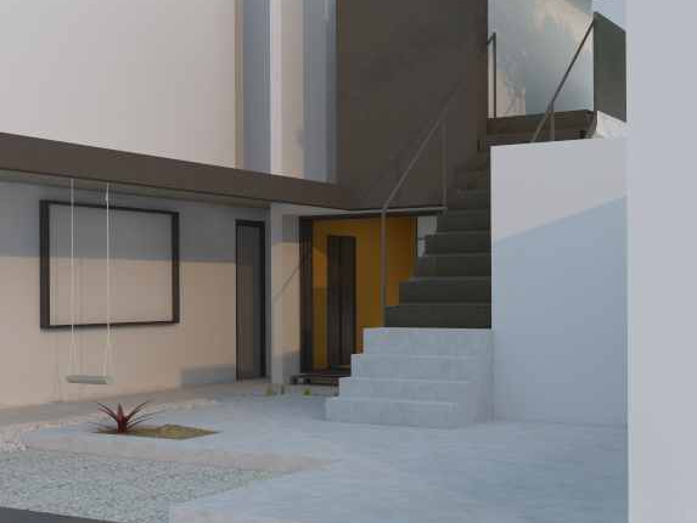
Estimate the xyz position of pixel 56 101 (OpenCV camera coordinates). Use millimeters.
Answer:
(-2950, -1618, 11119)

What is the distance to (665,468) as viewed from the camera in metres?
4.01

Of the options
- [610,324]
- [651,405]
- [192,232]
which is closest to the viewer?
[651,405]

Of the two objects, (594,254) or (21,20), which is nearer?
(594,254)

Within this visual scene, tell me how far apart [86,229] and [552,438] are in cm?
591

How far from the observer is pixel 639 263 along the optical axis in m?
4.09

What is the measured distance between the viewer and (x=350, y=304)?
14285 mm

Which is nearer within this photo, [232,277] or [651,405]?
[651,405]

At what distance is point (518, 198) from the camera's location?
8695 mm

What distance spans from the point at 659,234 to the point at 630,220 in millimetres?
128

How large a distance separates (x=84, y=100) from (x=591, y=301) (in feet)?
19.5

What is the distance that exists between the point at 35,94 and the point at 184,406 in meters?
3.43

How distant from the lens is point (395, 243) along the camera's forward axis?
15.3 metres

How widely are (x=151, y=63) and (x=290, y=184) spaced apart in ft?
8.03

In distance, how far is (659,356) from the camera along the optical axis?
13.2ft

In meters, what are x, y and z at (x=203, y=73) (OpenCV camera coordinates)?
(-1.73, -2.25, 13.08)

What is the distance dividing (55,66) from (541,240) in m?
5.49

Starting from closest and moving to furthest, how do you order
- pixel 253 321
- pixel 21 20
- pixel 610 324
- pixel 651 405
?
pixel 651 405 < pixel 610 324 < pixel 21 20 < pixel 253 321

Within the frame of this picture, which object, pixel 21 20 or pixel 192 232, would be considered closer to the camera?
pixel 21 20

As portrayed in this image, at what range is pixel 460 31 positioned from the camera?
1139 cm

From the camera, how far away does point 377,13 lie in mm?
11945

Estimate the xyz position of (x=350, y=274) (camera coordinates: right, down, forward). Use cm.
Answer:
(4, 17, 1430)

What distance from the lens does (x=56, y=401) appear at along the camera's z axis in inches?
434
